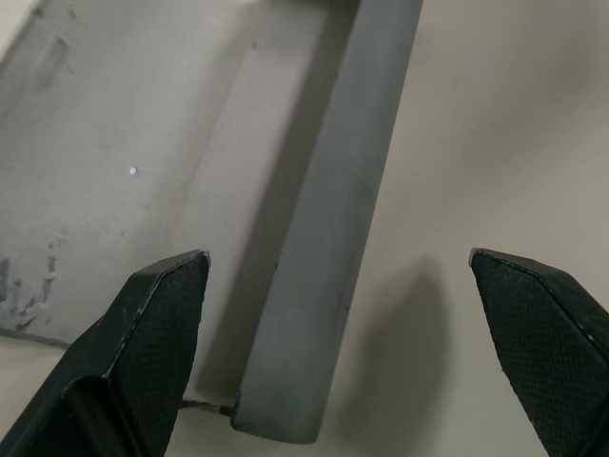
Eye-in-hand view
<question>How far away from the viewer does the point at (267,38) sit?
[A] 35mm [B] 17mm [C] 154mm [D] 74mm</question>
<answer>[C] 154mm</answer>
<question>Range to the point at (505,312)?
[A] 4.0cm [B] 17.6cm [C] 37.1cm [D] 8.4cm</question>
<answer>[D] 8.4cm</answer>
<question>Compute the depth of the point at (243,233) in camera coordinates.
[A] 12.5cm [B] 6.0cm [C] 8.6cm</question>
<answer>[A] 12.5cm</answer>
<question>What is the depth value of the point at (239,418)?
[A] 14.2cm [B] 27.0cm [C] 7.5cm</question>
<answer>[C] 7.5cm</answer>
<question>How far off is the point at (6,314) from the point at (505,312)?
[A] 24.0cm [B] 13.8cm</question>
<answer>[B] 13.8cm</answer>
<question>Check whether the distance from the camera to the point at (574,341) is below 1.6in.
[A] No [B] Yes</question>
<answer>[A] No</answer>
